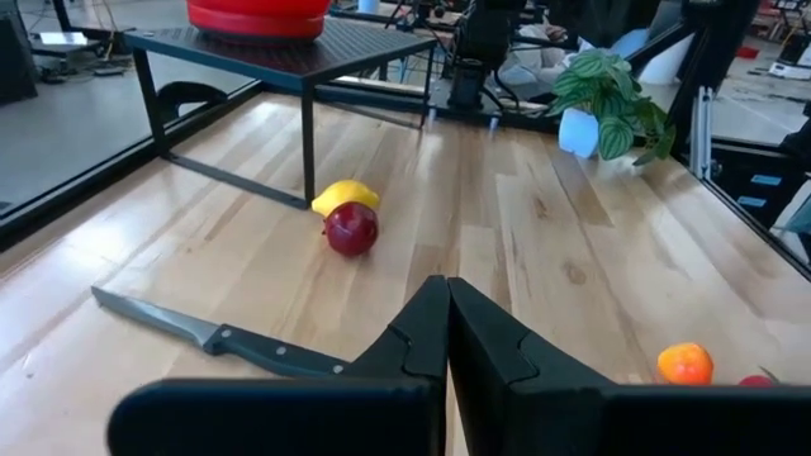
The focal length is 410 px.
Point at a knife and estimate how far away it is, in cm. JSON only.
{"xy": [280, 356], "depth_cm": 25.9}
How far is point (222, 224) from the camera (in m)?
0.392
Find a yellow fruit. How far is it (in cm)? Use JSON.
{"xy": [347, 190], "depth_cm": 40.1}
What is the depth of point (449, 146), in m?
0.639
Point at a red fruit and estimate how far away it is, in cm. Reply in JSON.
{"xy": [350, 223], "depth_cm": 35.5}
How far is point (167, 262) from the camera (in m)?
0.337
